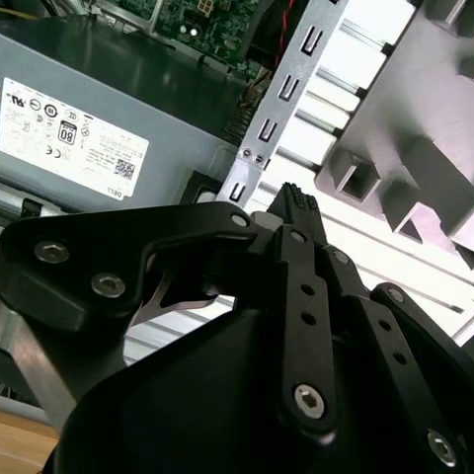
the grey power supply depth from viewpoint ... 20.5 cm
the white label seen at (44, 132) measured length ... 7.8 cm
